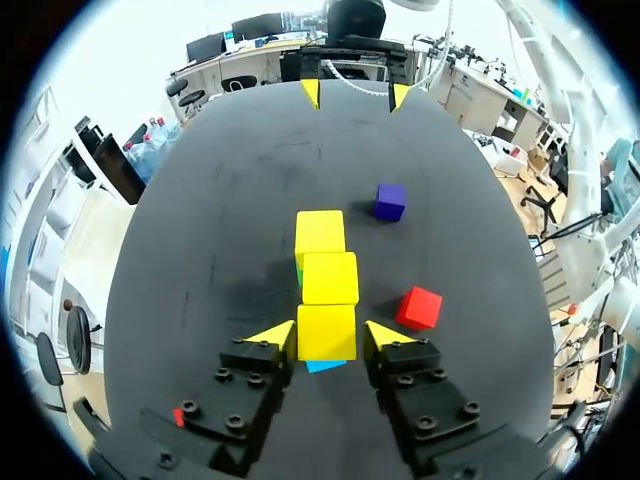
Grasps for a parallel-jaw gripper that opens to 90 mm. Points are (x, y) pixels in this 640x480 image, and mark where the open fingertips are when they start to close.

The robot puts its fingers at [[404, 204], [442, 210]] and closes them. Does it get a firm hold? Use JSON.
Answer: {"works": false, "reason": "finger_hits_object"}

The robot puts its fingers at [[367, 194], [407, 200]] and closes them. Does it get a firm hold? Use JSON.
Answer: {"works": true}

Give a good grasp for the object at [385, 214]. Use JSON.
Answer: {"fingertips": [[365, 202], [409, 210]]}

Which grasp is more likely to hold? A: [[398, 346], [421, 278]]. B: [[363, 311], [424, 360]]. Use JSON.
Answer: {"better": "A", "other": "slips"}

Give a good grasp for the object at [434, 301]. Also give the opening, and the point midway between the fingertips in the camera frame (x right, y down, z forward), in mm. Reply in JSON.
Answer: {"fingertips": [[390, 302], [437, 320]], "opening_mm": 53, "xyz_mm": [82, 66, 185]}

